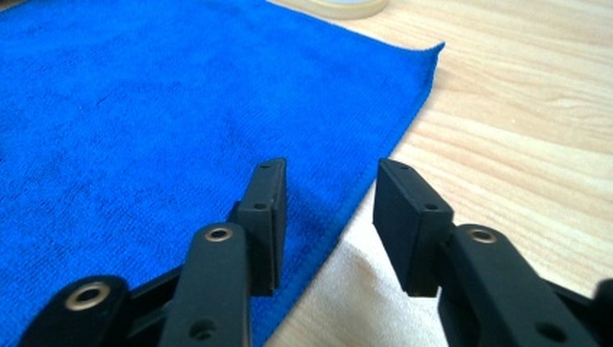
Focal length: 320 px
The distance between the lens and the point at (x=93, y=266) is 12 centimeters.
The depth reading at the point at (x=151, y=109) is 17 centimeters.
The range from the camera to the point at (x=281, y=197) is 9 centimeters.
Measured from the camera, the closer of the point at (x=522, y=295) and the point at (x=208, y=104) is the point at (x=522, y=295).
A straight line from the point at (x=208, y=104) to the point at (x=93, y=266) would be 9 centimeters long.
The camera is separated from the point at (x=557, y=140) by 15 centimeters.
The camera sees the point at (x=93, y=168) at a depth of 15 centimeters.
